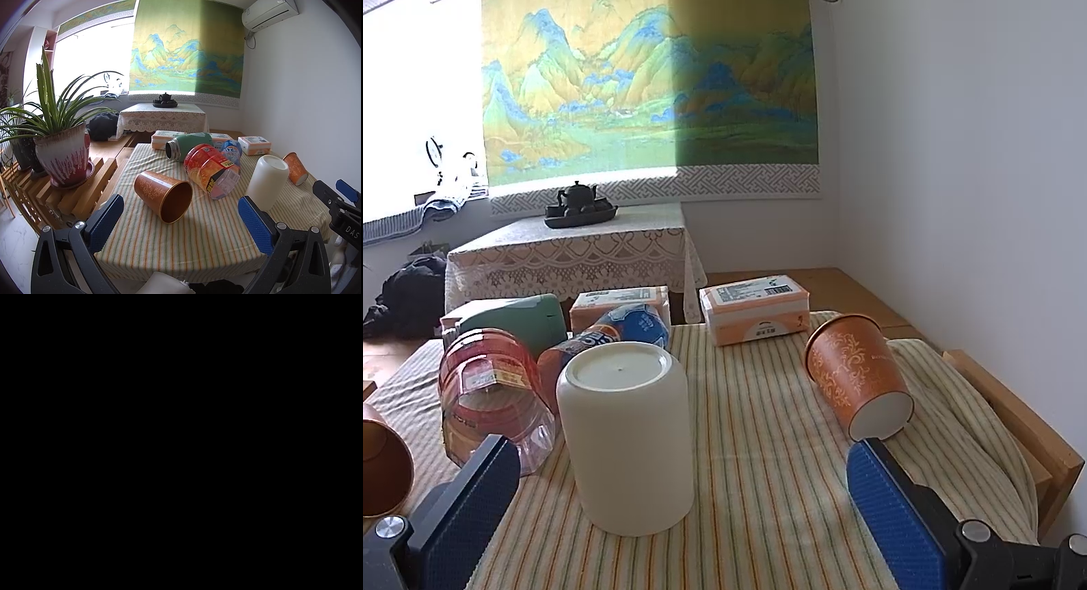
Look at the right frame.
Along the camera's viewing axis, the surface at [661, 467] is twenty-one centimetres out.
The distance separating the white cup near [629, 438] and the orange paper cup near [858, 384] is roughly sixteen centimetres.
Ranking the surface at [525, 424] and the white cup near [629, 438] by depth, the farther comes out as the surface at [525, 424].
